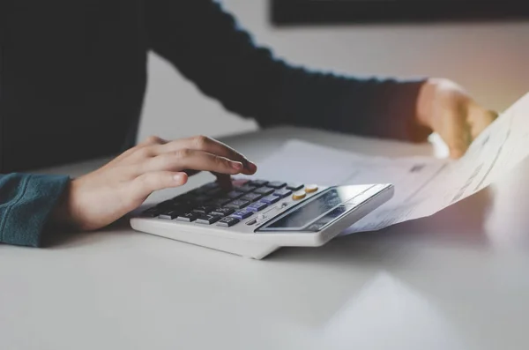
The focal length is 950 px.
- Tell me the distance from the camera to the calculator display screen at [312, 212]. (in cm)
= 69.3
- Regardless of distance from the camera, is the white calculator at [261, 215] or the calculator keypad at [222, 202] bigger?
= white calculator
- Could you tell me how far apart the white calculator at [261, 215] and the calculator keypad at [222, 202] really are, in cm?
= 5.2
